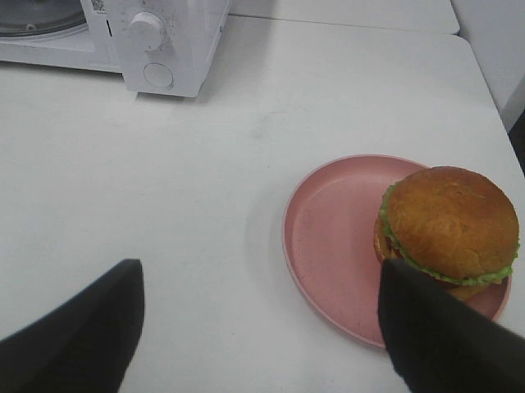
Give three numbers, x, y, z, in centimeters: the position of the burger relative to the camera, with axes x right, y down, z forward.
(13.7, 3.0, 30.9)

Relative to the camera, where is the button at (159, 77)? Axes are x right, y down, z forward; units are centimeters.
(-12.7, -12.7, 50.4)

